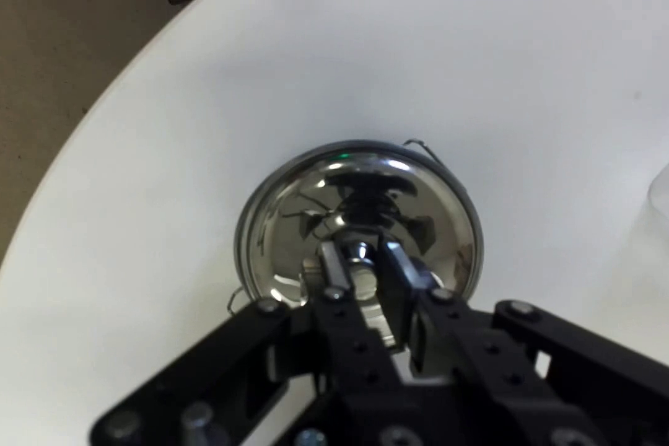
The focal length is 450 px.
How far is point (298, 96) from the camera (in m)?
0.230
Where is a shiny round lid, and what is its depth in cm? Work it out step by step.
Pixel: (362, 188)
Opposite edges: (238, 224), (478, 220)
Size in pixels = √((478 − 238)² + (224 − 220)²) = 240 px
Actual size ≈ 9.5 cm
Depth = focal length × actual size ÷ size in pixels = 450 × 9.5 ÷ 240 = 17.8 cm
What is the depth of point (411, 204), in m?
0.177
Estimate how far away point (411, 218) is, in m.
0.179
